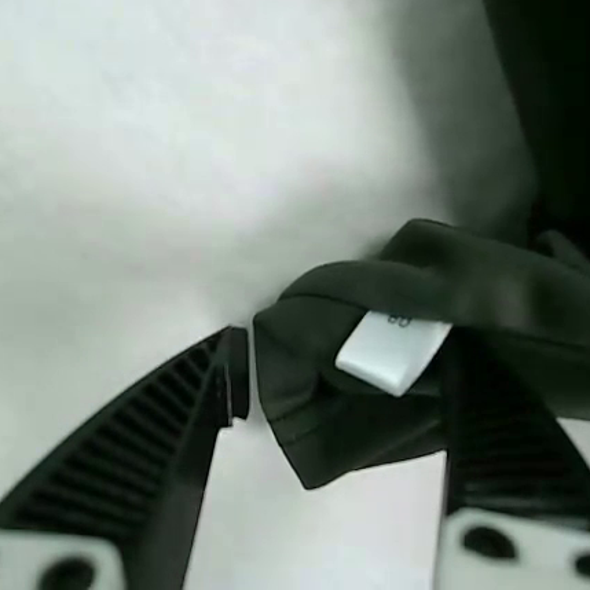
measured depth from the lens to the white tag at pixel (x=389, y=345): 11.7 cm
